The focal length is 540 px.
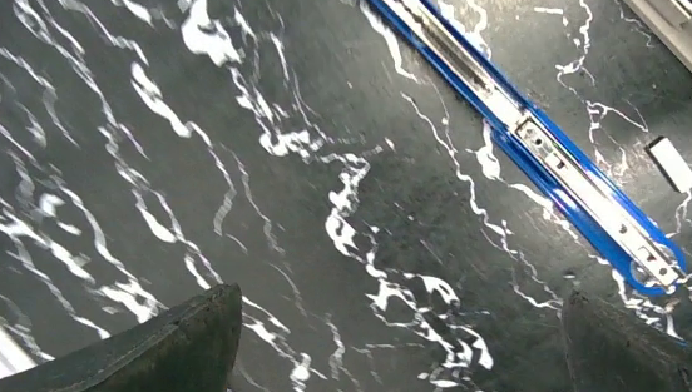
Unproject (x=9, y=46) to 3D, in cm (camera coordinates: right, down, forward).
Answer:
(-21.7, -9.6, 38.4)

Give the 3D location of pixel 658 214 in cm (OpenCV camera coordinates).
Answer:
(19.9, 1.1, 32.3)

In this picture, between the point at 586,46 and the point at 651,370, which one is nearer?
the point at 651,370

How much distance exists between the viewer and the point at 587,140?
32.5 centimetres

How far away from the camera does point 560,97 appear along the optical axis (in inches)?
12.78

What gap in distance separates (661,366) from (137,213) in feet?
1.18

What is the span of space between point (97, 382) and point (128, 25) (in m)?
0.33

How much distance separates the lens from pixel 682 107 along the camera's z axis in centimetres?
31.2

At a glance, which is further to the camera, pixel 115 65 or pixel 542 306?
pixel 115 65

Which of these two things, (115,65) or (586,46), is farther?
(115,65)

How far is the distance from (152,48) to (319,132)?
119 millimetres

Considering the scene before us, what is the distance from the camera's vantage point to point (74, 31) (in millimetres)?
375

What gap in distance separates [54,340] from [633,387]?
1.376 feet

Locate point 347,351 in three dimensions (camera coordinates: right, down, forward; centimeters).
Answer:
(0.2, 10.8, 37.4)

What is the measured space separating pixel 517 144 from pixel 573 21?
8.1cm

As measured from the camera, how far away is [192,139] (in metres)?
0.37

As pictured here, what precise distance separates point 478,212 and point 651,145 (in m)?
0.11

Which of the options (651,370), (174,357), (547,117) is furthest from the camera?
(547,117)

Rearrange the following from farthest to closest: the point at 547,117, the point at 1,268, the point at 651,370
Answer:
the point at 1,268
the point at 547,117
the point at 651,370

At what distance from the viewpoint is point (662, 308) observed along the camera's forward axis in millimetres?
331

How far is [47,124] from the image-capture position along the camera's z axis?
38.8 centimetres

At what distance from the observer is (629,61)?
0.31 meters

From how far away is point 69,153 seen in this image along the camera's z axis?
388 mm
